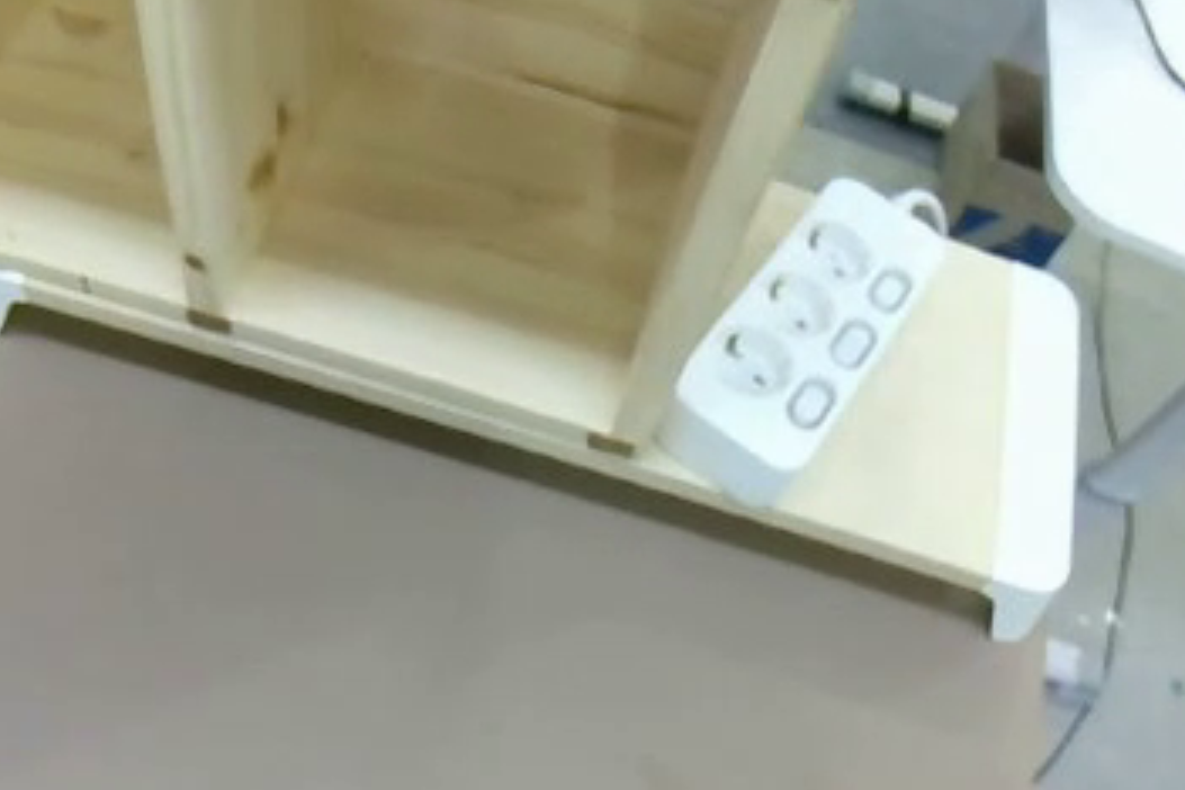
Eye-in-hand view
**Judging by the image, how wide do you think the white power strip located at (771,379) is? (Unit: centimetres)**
6.9 cm.

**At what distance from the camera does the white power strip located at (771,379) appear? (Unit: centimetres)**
54.7 cm.

